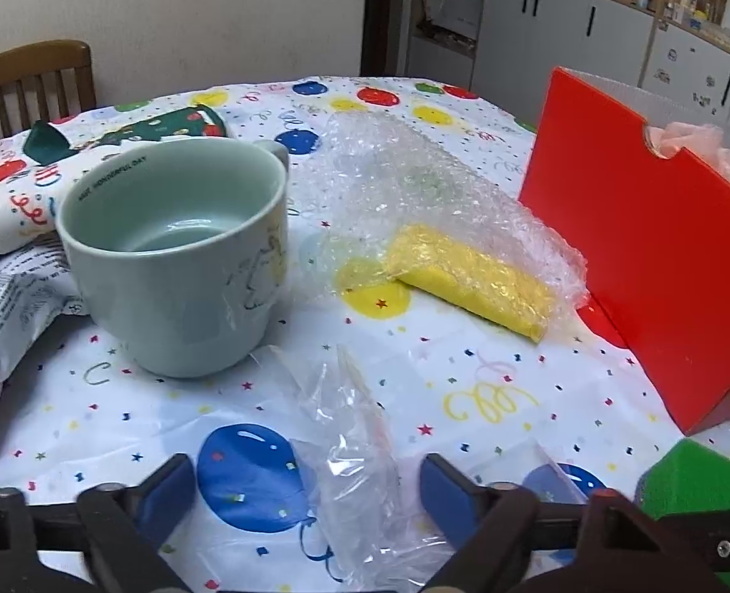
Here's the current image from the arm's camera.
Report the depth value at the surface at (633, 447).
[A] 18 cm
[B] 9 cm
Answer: [A]
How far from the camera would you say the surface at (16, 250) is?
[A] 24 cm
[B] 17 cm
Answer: [B]
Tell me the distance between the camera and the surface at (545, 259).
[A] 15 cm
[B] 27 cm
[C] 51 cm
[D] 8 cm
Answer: [B]
